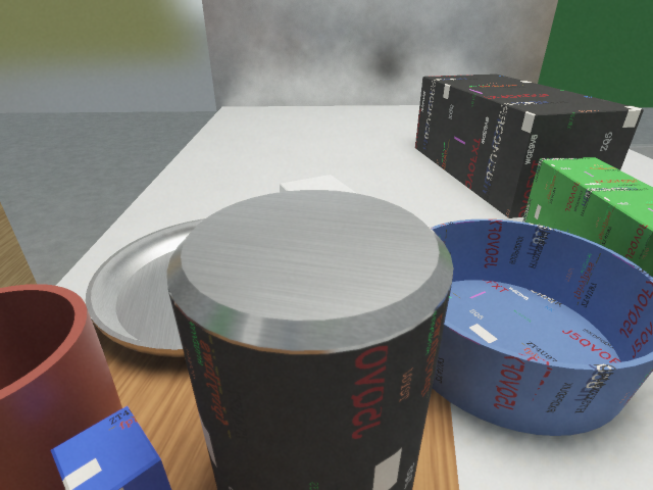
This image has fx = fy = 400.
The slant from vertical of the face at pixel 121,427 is 90 degrees.
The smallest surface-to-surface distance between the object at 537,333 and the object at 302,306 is 3 centimeters.
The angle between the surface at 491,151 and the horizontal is 90 degrees.
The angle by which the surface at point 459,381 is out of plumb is 5 degrees.
